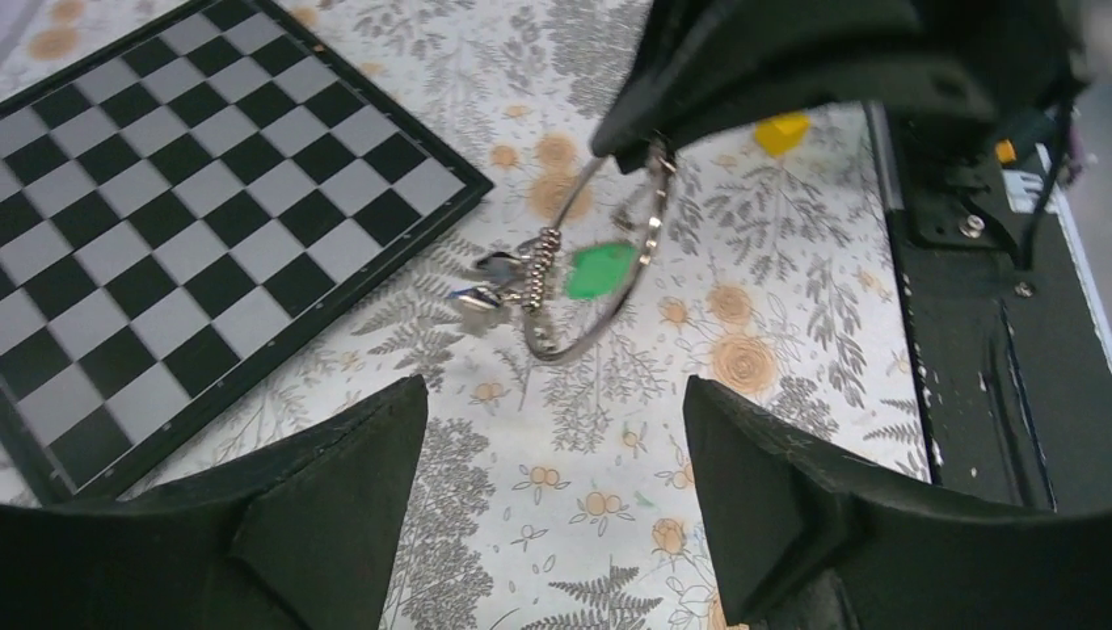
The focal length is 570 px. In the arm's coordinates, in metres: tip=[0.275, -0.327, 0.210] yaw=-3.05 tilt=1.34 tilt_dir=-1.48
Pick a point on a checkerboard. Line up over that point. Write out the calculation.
Checkerboard: at (226, 184)
Spot straight below the gripper: (557, 505)
Offset right in the picture ~ -0.229 m
Offset up in the picture ~ 0.207 m
Picture right, in the arm's axes = (cos(yaw), sin(yaw)) = (cos(-3.05), sin(-3.05)) = (-0.996, -0.091)
Picture up, in the arm's axes = (-sin(yaw), cos(yaw)) = (0.091, -0.996)
Move = offset right * picture right + offset up * picture up = -0.229 * (-0.996, -0.091) + 0.207 * (0.091, -0.996) = (0.247, -0.185) m
New position = tip + move = (0.275, -0.327) + (0.247, -0.185) = (0.522, -0.512) m
Length of the move = sqrt(0.247**2 + (-0.185)**2) = 0.309 m
Lined up before the move (within 0.02 m)? 0.309 >= 0.02, so no
